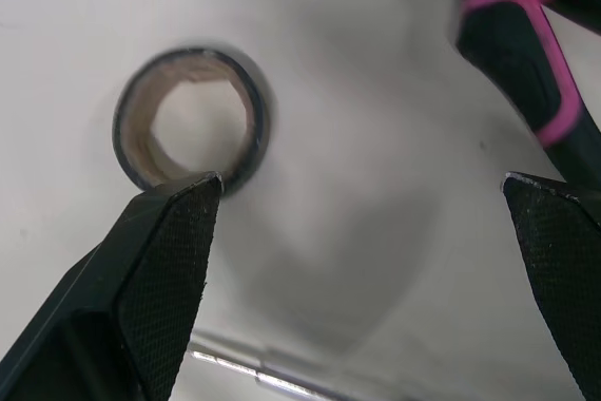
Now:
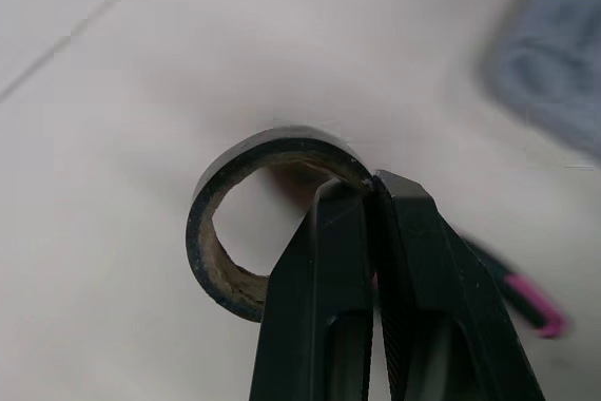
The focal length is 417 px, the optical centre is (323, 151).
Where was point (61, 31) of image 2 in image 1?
out of view
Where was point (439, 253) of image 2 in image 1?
on the gripper
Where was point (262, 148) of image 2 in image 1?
on the gripper
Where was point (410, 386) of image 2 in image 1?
on the gripper
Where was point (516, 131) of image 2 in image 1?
out of view
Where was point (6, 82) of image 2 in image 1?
out of view
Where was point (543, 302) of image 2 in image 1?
out of view
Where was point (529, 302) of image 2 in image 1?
out of view
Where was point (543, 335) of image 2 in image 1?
out of view
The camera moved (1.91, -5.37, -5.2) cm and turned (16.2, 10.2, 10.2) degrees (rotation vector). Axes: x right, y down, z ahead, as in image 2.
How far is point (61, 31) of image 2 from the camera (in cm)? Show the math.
In image 1: out of view, so can't triangulate
Depth by eye: about 21.4 cm
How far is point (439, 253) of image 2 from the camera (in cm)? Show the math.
In image 1: it moves with the camera, so can't triangulate
Depth by eye: about 6.4 cm
